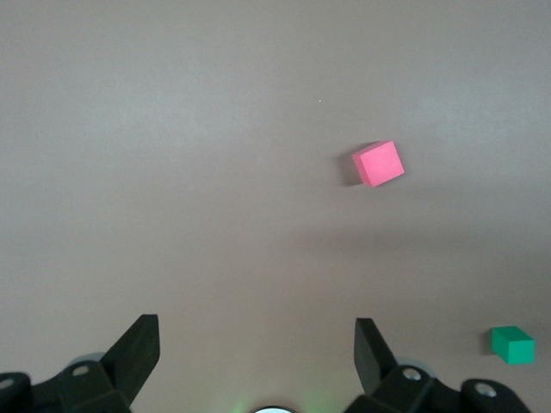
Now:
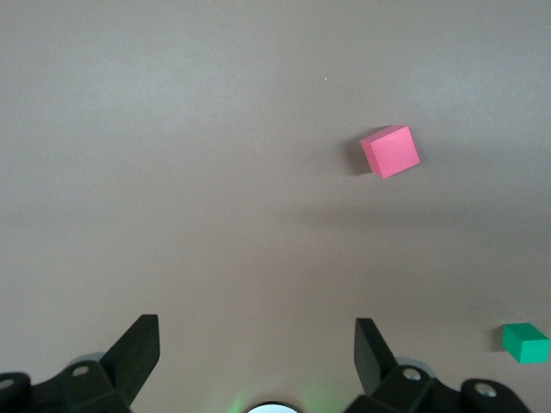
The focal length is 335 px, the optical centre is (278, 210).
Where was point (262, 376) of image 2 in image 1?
[263, 380]
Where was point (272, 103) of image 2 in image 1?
[272, 122]
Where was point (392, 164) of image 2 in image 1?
[379, 175]
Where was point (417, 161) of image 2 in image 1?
[402, 172]
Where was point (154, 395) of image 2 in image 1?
[159, 400]
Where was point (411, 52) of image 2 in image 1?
[394, 77]
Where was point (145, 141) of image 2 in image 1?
[158, 156]
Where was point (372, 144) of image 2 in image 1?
[362, 157]
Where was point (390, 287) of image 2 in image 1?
[383, 291]
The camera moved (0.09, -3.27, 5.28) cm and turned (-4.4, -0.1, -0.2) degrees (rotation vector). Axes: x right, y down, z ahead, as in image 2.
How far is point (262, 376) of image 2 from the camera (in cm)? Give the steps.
Same point in image 1: (263, 380)
Lens distortion: small
Corrected for the turn = (263, 380) rotated by (4.4, 0.1, 0.2) degrees = (264, 349)
Disparity in y = 349 - 376 = -27 px
Pixels from centre = 349 - 210 = 139 px
Depth = (focal length * move down - pixels from centre * move ahead) / disparity = (335 * (-3.27) - 139 * 5.28) / (-27) = (-1095.45 - 733.92) / (-27) = -1829.37 / (-27) = 67.8 cm
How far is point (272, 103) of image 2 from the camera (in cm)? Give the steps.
Same point in image 1: (272, 122)
Lens distortion: small
Corrected for the turn = (272, 122) rotated by (4.4, 0.1, 0.2) degrees = (273, 94)
Disparity in y = 94 - 103 = -9 px, too small to triangulate
Estimated depth: about 53.1 cm
